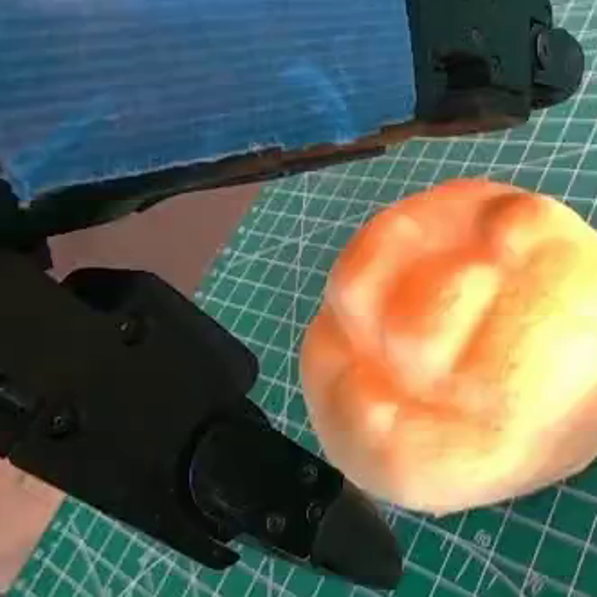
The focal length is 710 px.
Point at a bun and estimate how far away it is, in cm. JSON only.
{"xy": [469, 349], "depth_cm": 14.1}
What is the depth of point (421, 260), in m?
0.154
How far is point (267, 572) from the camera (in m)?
0.183
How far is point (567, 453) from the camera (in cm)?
14.4
